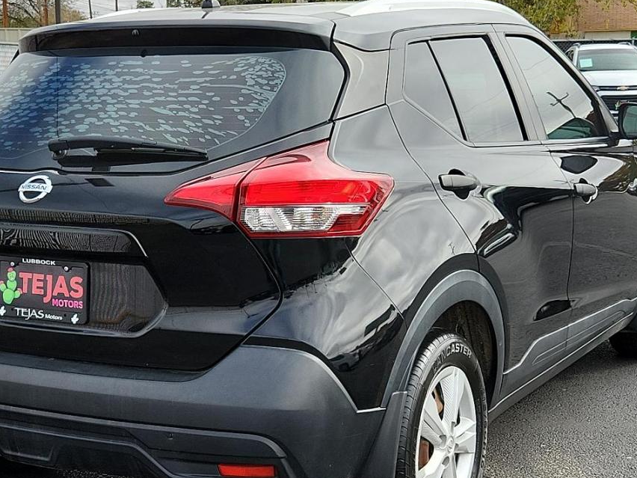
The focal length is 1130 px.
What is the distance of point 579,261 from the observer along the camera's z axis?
180 inches

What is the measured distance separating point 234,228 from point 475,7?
1841 millimetres

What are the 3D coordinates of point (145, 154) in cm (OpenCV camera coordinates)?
(-48, -23, 314)

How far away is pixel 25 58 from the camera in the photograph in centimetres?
369

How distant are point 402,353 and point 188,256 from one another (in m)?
0.68

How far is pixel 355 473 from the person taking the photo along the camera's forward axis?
314 cm

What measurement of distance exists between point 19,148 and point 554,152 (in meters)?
2.13

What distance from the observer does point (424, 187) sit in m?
3.43

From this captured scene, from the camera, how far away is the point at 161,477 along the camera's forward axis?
303cm

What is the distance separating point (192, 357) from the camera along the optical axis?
3.01 metres

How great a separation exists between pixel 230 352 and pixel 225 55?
0.90 meters

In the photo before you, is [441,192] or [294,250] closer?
[294,250]

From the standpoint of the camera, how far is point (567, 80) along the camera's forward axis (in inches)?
196

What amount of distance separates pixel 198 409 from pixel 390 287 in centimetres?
64

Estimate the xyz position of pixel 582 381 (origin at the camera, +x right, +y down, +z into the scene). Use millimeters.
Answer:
(1314, 713, 5657)

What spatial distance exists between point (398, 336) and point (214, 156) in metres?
0.72

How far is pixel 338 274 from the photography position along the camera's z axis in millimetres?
3029

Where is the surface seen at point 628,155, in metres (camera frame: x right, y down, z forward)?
(1.42, -0.38, 5.25)

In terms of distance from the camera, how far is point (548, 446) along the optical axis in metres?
4.69
